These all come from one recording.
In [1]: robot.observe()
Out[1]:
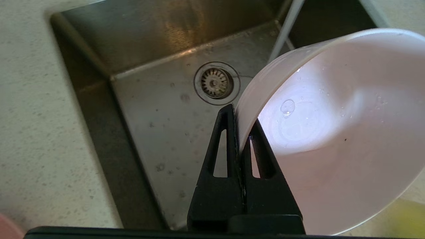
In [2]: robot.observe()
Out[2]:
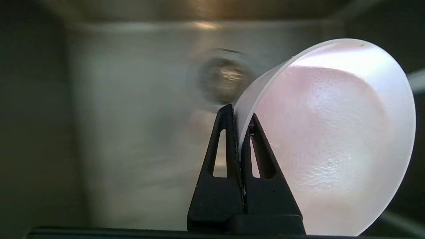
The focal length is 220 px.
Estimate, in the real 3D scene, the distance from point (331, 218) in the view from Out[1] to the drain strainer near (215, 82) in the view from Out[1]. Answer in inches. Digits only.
16.8
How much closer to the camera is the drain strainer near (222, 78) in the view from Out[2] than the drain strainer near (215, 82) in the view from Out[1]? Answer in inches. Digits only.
5.7
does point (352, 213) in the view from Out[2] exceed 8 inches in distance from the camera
No
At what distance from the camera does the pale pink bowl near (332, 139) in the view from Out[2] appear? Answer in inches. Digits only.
6.4
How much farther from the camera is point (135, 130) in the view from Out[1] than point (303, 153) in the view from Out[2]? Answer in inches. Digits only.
12.3
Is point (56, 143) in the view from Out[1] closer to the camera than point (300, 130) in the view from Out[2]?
No
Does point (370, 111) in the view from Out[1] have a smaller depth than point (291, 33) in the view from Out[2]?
Yes
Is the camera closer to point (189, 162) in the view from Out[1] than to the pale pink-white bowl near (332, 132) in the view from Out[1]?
No
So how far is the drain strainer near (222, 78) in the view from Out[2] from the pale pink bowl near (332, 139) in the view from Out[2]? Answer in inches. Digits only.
10.0
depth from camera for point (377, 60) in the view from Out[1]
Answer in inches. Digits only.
5.1
